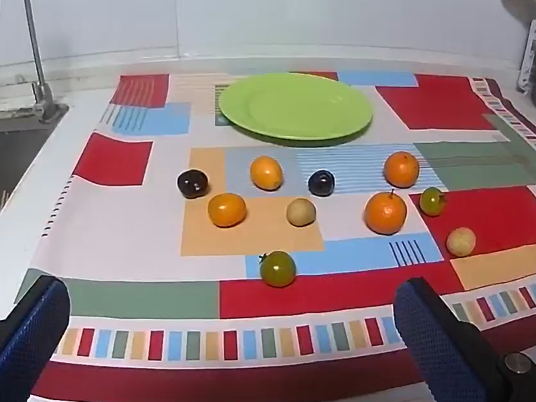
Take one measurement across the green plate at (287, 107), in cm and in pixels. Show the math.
True size ≈ 22.3 cm
Opposite edges: (219, 106), (371, 106)
Apparent size = 371 - 219 = 152 px
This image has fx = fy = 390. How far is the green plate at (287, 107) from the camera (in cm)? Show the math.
Distance from the camera = focal length · true size / apparent size = 390 · 22.3 / 152 = 57.2 cm
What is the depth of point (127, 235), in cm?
36.0
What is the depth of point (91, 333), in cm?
26.8
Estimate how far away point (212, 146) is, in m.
0.493
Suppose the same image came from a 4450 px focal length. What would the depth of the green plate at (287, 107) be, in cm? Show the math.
Distance from the camera = focal length · true size / apparent size = 4450 · 22.3 / 152 = 652.9 cm
